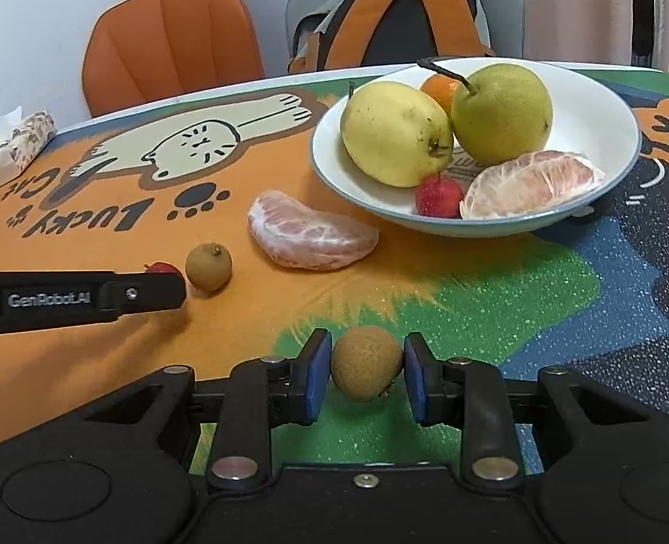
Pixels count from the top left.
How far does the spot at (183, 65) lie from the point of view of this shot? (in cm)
100.4

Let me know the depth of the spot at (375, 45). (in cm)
62.9

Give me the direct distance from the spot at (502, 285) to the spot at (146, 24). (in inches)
44.6

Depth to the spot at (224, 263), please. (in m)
0.245

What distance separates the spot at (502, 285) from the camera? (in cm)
20.5

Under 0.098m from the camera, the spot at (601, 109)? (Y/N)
N

